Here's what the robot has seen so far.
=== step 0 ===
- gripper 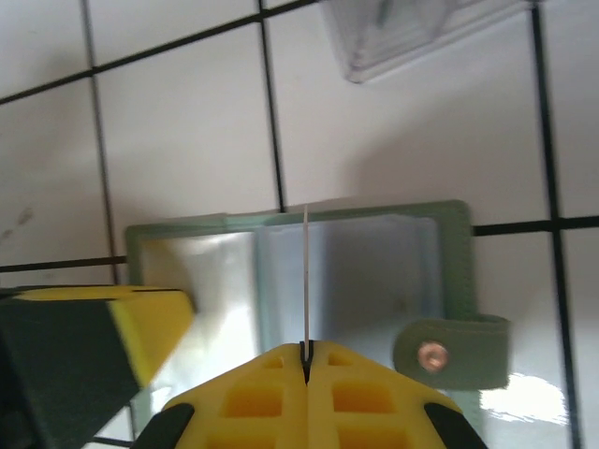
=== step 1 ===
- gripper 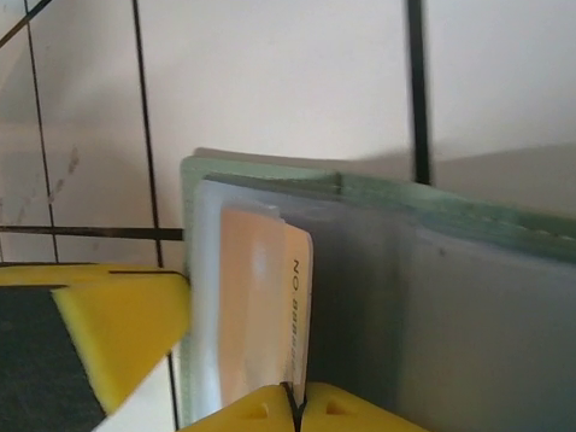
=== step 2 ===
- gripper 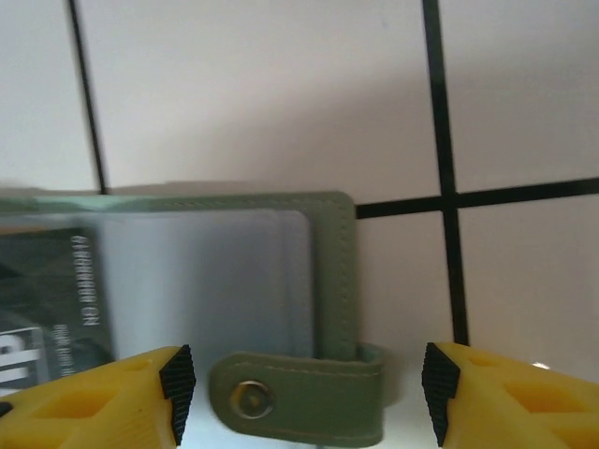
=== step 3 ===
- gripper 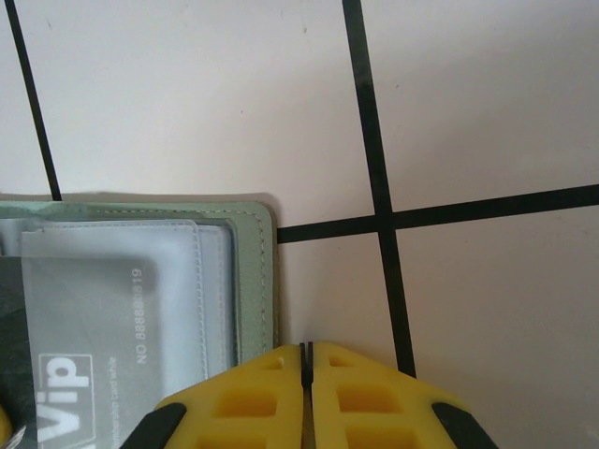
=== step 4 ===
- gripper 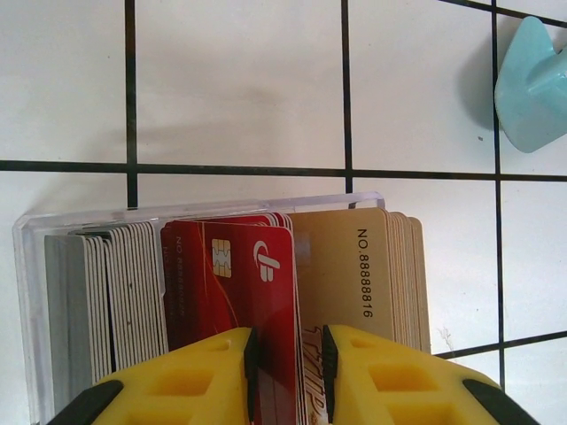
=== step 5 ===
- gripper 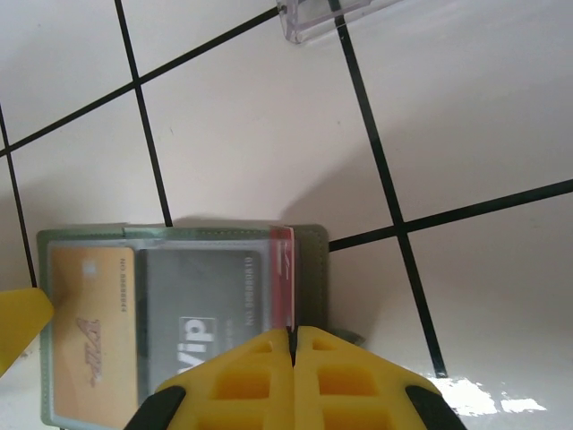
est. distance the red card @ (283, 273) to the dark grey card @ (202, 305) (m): 0.038
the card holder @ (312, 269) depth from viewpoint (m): 0.140
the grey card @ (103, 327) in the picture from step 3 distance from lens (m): 0.104
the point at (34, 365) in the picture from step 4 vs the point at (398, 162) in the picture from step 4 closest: point at (34, 365) in the picture from step 4
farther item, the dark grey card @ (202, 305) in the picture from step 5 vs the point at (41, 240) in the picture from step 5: point at (41, 240) in the picture from step 5
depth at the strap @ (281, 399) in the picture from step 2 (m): 0.091
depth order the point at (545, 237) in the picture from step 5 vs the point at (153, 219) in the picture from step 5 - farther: point at (153, 219) in the picture from step 5
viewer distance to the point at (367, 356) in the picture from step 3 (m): 0.090
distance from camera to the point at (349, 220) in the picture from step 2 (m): 0.097
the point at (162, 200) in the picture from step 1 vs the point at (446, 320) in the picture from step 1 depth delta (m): 0.071
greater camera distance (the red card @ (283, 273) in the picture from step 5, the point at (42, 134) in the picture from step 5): point at (42, 134) in the picture from step 5
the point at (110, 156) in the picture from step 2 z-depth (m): 0.113
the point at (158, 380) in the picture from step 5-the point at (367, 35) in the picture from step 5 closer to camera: point at (367, 35) in the picture from step 5
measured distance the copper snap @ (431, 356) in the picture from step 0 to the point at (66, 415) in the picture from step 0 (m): 0.125
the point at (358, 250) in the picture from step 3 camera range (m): 0.087
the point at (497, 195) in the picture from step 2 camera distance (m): 0.090
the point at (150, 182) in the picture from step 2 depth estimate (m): 0.110
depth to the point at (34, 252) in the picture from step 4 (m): 0.132
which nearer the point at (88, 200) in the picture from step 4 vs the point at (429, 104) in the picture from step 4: point at (88, 200) in the picture from step 4
